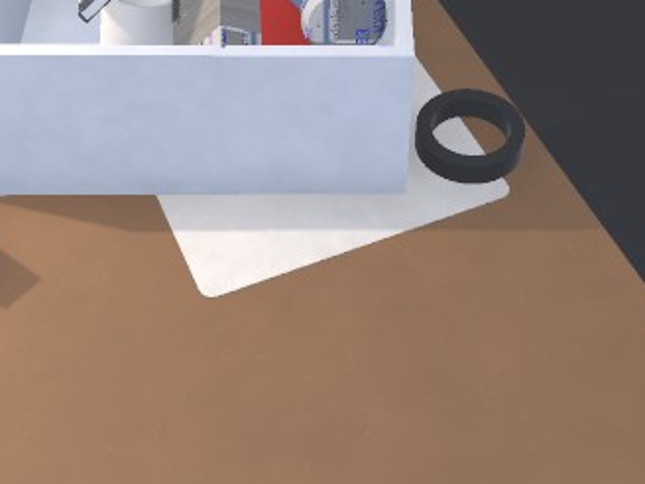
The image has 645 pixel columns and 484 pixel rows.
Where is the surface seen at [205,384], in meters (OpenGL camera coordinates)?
(-0.094, -0.114, -0.959)

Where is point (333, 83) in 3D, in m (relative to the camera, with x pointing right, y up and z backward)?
(0.009, 0.133, -0.979)

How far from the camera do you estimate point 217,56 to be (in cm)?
95.6

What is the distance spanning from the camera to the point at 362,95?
98.9cm

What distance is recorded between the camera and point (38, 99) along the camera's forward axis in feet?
3.27

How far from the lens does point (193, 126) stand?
1.02 m

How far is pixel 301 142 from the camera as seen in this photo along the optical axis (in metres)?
1.03

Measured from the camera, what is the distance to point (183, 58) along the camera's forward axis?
3.144 ft

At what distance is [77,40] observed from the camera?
1220 mm

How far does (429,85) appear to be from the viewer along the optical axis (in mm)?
1178

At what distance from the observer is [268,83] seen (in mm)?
979
